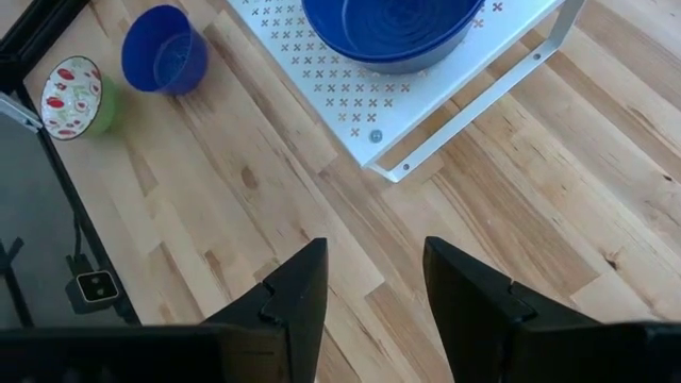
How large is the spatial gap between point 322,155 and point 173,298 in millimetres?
280

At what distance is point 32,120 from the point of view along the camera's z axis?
0.581 meters

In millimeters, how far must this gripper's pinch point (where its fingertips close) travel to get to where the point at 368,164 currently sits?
148

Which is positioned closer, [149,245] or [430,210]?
[430,210]

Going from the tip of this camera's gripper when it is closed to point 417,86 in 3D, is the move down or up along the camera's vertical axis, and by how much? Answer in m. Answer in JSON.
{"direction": "up", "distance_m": 0.093}

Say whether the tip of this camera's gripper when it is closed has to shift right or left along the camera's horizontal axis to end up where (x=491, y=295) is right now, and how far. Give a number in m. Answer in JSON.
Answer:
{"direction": "right", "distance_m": 0.018}

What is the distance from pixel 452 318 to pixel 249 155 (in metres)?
0.399

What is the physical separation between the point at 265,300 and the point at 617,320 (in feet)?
1.189

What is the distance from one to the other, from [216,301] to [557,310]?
44.3 centimetres

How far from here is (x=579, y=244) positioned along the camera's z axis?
31.9cm

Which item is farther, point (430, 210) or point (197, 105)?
point (197, 105)

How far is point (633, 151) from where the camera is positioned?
1.024 feet

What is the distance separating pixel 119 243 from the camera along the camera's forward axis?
49.9 cm

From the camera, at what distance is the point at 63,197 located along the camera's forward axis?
0.543 m

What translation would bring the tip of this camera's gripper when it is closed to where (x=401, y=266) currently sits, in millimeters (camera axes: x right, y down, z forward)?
(47, 60, 259)

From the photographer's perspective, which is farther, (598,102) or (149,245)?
(149,245)

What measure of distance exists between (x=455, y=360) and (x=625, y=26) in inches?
15.47

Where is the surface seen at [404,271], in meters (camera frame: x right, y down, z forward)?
(0.061, 0.084, 0.367)

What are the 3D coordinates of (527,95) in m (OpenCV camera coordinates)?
(0.181, -0.099, 0.345)

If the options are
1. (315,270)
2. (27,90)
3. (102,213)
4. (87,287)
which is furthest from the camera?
(27,90)

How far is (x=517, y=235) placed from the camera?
1.102ft

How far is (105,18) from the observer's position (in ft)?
1.831

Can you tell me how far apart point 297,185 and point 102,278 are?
1.016 feet

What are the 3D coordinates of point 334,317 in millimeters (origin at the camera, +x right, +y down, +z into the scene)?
(-14, 140, 386)

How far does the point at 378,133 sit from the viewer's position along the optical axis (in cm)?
24.7

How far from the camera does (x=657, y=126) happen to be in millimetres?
308

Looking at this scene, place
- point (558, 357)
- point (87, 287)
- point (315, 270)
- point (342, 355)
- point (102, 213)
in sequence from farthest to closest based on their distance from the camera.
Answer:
point (102, 213) → point (87, 287) → point (342, 355) → point (315, 270) → point (558, 357)
